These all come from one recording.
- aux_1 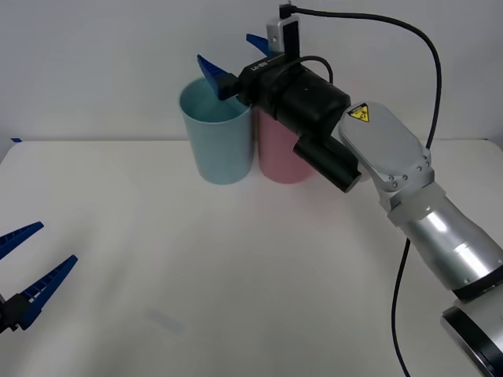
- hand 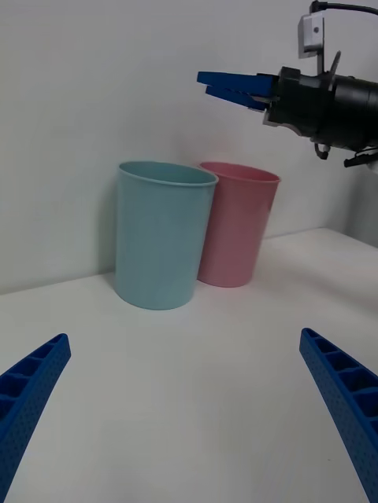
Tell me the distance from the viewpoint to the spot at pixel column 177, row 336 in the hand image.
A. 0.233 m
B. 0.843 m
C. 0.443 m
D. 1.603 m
C
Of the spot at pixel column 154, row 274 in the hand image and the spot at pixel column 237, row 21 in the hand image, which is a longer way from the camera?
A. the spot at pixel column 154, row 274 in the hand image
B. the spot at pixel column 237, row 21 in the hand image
B
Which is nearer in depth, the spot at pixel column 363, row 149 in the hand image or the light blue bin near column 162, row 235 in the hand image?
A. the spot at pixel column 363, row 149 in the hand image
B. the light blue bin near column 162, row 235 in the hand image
A
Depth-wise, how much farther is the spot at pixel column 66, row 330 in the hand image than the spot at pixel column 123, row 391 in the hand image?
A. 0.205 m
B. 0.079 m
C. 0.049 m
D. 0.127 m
B
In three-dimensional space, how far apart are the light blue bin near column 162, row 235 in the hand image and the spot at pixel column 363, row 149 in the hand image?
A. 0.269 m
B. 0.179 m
A
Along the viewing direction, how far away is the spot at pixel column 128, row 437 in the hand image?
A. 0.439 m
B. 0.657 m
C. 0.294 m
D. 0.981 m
C
